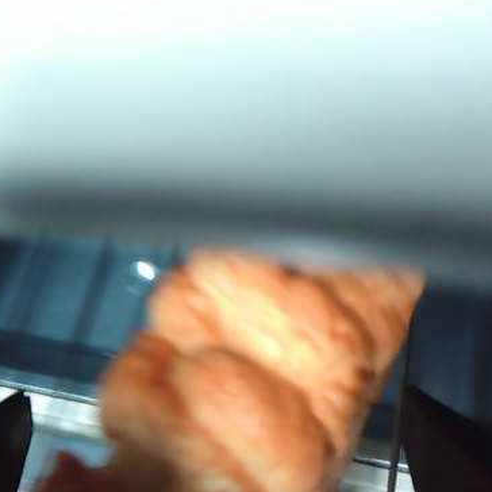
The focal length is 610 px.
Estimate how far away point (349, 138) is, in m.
0.082
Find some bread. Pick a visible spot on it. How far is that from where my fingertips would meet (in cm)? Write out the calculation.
Where the fingertips would meet: at (219, 409), depth ≈ 12.3 cm
Bread: at (238, 400), depth ≈ 12.0 cm
Ahead = object depth - fingertip depth = 12.0 - 12.3 = -0.3 cm
Right of the fingertips ≈ 0.4 cm
Down from the fingertips ≈ -0.2 cm
Total distance = √(ahead² + right² + down²) = √((-0.3)² + 0.4² + (-0.2)²) = 0.5 cm
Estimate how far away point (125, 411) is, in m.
0.124
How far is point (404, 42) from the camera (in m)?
0.063
